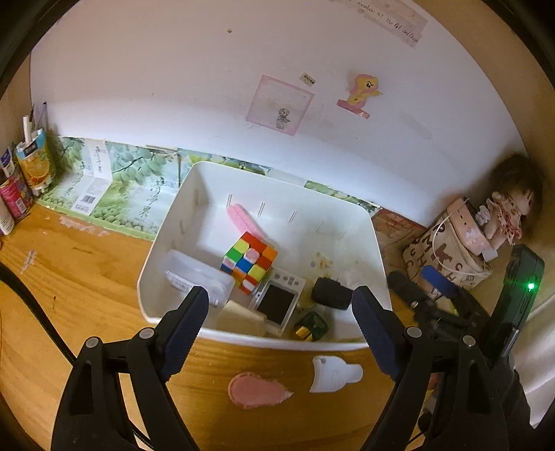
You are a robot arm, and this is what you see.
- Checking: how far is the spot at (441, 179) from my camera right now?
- 311 mm
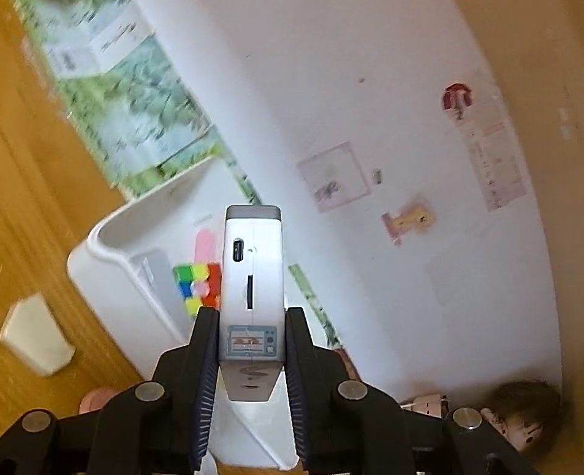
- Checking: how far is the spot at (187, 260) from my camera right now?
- 468 mm
